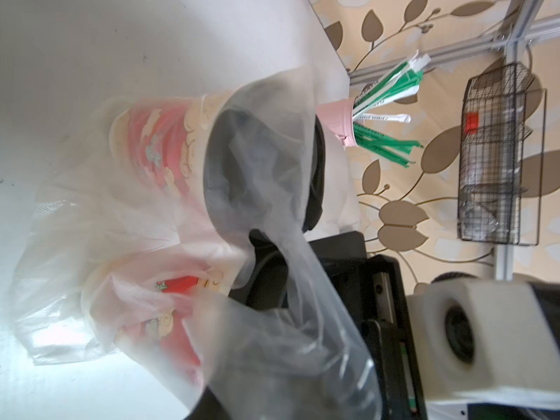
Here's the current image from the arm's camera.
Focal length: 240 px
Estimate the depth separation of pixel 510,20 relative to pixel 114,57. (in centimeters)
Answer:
38.7
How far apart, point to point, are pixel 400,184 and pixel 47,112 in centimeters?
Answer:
81.5
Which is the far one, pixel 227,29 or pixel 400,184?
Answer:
pixel 400,184
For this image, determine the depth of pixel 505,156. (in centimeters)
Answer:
58.5
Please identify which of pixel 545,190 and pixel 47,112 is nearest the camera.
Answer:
pixel 47,112
